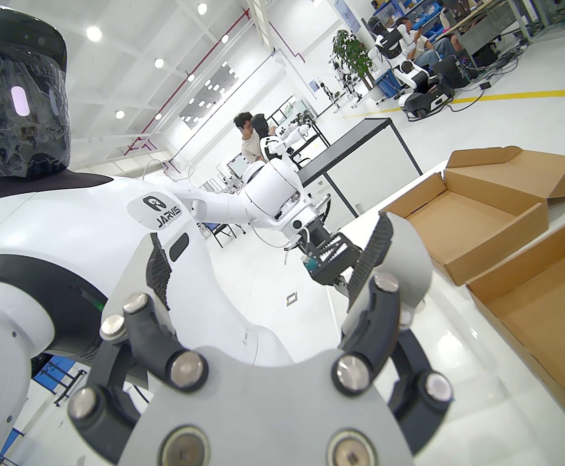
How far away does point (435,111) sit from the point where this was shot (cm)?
About 312.3 centimetres.

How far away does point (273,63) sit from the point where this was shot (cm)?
About 496.2 centimetres.

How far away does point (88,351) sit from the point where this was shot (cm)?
About 25.9 centimetres.

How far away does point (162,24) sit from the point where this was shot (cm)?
About 344.0 centimetres.

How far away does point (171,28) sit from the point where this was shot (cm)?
About 365.5 centimetres.

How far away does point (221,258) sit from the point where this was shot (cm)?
About 418.0 centimetres.

